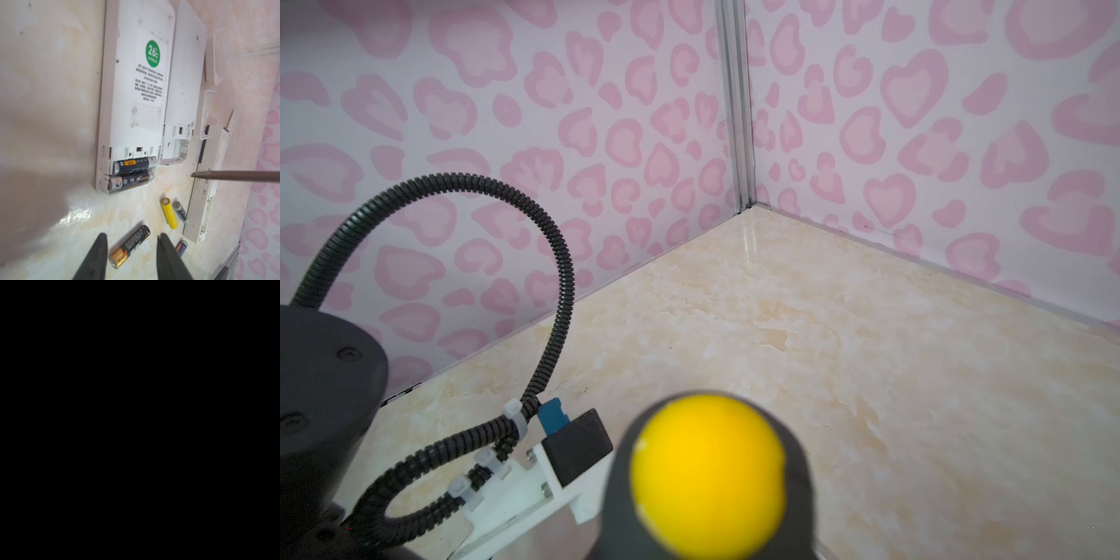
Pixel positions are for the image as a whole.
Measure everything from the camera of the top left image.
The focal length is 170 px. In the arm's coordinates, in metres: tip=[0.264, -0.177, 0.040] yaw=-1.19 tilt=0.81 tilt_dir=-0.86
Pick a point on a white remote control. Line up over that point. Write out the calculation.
White remote control: at (132, 84)
Where the gripper would land: (94, 215)
Offset right in the picture ≈ 0.021 m
Offset up in the picture ≈ 0.083 m
Picture right, in the arm's axes = (cos(yaw), sin(yaw)) = (cos(-1.19), sin(-1.19)) = (0.372, -0.928)
Picture up, in the arm's axes = (-sin(yaw), cos(yaw)) = (0.928, 0.372)
Move = offset right · picture right + offset up · picture up = 0.021 · (0.372, -0.928) + 0.083 · (0.928, 0.372) = (0.085, 0.011) m
New position = tip + move = (0.264, -0.177) + (0.085, 0.011) = (0.349, -0.166) m
Distance to move = √(0.085² + 0.011²) = 0.086 m
Lined up already (within 0.02 m)? 0.086 ≥ 0.02, so no
